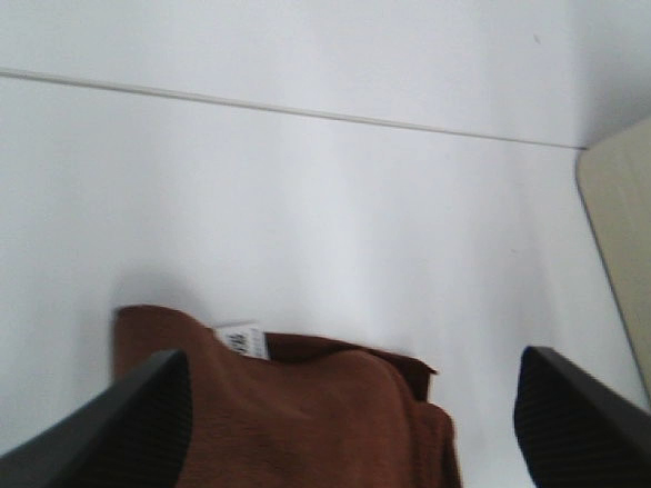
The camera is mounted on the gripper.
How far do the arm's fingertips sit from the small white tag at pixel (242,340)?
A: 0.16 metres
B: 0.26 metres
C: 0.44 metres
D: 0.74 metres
A
